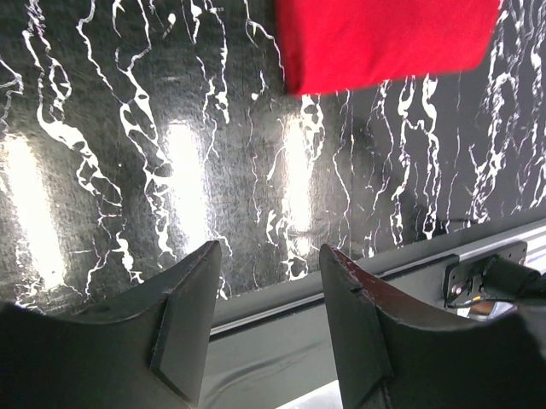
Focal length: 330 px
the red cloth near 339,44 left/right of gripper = right
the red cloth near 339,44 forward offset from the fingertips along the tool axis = 9.3 in
